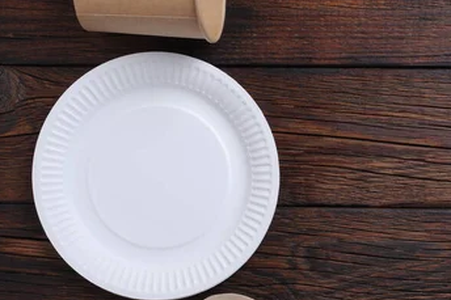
Exceeds 42cm in width: the white paper plate? Return a boolean.
False
